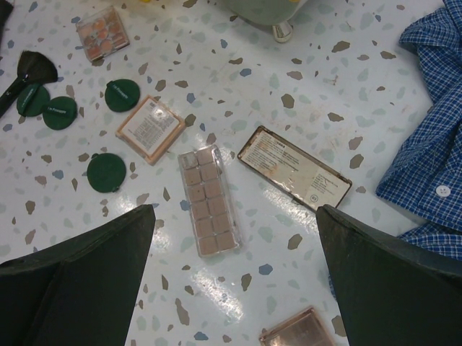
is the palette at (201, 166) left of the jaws yes
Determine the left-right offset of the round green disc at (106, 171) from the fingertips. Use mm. Roughly 170 mm to the left for the round green disc at (106, 171).
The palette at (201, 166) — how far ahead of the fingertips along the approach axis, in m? It's 0.152 m.
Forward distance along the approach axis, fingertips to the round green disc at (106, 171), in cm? That'd be 16.2 cm.
